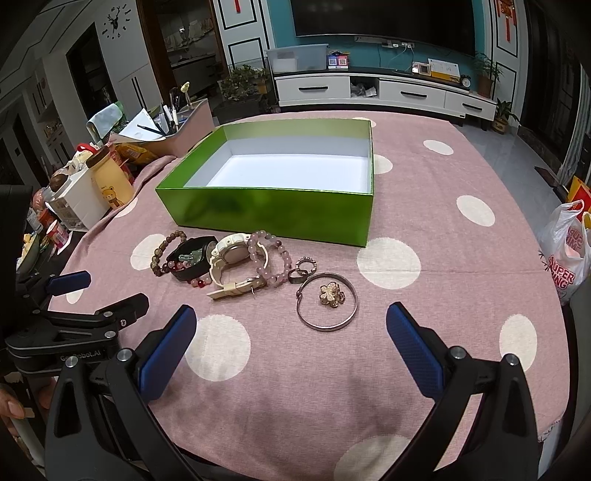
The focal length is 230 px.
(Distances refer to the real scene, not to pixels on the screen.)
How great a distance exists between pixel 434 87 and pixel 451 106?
22.6 centimetres

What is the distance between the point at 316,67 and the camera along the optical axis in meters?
1.424

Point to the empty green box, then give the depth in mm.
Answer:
[265, 207], 240 mm

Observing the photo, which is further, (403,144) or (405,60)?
(405,60)

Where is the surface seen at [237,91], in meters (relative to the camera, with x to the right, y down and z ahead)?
(-0.488, -1.319, 1.669)

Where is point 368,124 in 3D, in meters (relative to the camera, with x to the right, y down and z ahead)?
(0.122, -0.185, 0.317)

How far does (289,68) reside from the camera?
1.444m

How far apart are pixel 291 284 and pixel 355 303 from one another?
0.068m

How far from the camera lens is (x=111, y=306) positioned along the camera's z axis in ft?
0.374

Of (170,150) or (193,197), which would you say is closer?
(193,197)

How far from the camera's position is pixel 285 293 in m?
0.226

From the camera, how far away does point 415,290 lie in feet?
0.667

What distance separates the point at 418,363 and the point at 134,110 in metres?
3.364

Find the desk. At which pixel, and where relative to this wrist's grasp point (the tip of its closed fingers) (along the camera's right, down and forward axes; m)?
[443,259], offset (0.173, -0.014, 0.090)

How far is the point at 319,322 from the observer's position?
0.200 meters

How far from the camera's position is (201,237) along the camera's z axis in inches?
10.40

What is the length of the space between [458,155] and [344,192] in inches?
14.50

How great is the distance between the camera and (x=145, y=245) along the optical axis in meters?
0.306

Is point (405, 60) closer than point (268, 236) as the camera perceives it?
No
